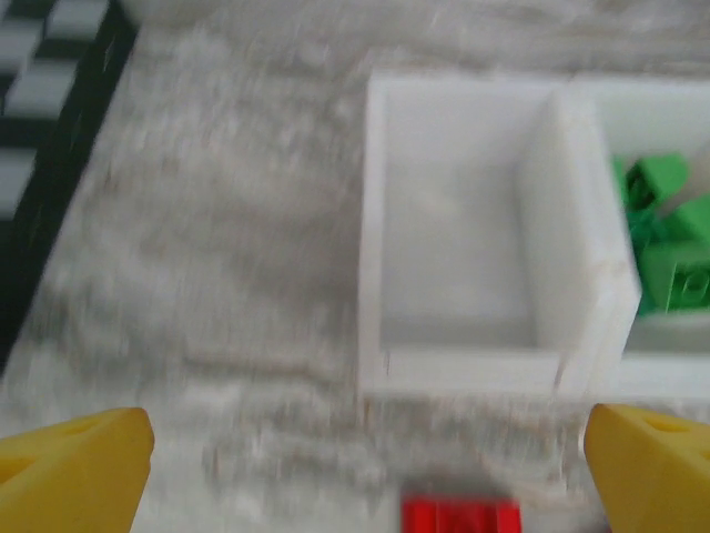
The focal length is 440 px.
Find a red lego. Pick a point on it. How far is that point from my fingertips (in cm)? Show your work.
Where the fingertips would meet: pixel (366, 431), depth ≈ 9.3 cm
Red lego: pixel (425, 515), depth ≈ 21.9 cm
Ahead = object depth − fingertip depth = 21.9 − 9.3 = 12.6 cm
Right of the fingertips ≈ 3.2 cm
Down from the fingertips ≈ 9.1 cm
Straight-line distance = √(ahead² + right² + down²) = √(12.6² + 3.2² + 9.1²) = 15.9 cm
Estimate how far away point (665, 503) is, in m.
0.070
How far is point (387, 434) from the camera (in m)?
0.253
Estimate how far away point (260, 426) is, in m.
0.254
